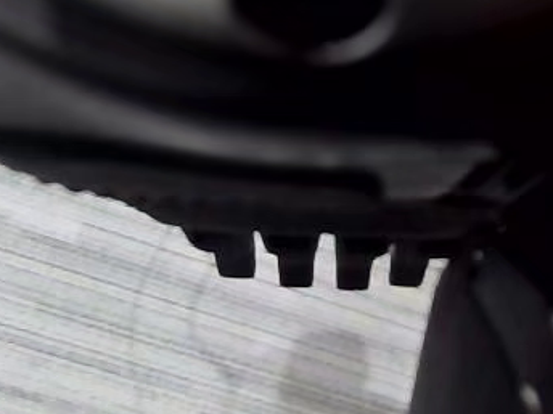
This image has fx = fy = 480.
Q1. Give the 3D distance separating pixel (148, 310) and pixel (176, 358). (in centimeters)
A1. 7.0 centimeters

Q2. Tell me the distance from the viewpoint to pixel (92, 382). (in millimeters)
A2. 574 millimeters

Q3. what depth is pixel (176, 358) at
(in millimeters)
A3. 592 millimeters

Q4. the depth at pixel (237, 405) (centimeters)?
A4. 57.6 centimeters

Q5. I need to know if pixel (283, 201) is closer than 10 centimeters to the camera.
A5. yep

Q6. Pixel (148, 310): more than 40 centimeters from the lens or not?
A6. yep

